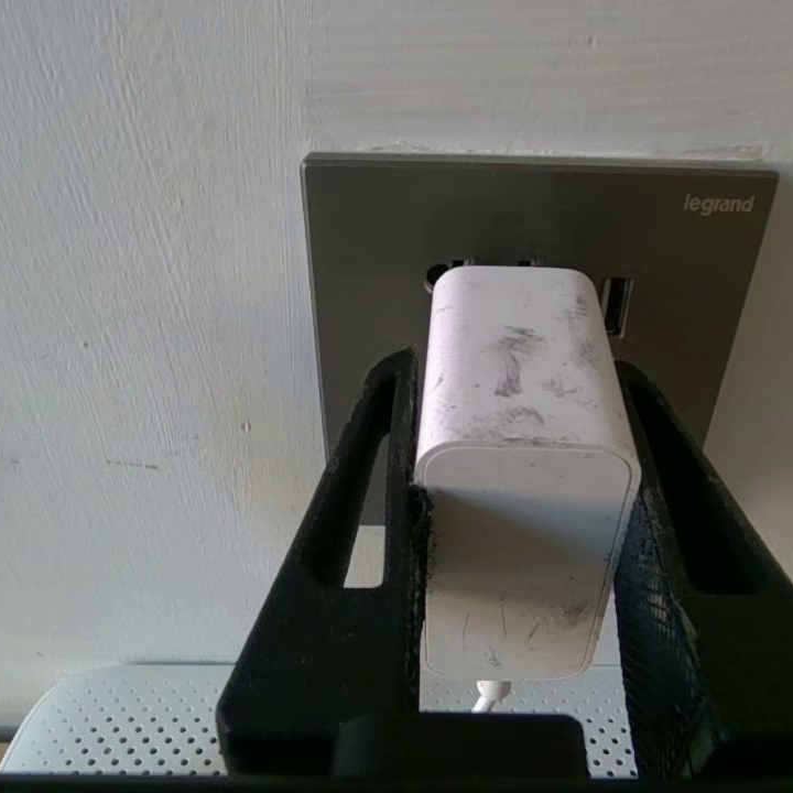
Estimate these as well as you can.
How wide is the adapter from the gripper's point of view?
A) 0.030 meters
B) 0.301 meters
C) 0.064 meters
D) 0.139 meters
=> A
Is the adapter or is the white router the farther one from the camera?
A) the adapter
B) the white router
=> B
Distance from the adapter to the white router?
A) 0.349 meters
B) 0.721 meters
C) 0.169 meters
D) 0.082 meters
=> C
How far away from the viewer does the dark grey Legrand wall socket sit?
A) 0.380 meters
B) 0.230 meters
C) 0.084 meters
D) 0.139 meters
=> D
